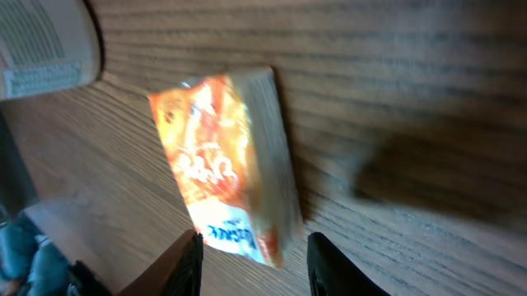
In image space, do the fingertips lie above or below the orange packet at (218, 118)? below
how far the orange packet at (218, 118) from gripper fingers 4.7 cm
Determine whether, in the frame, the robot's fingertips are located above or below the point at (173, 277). above
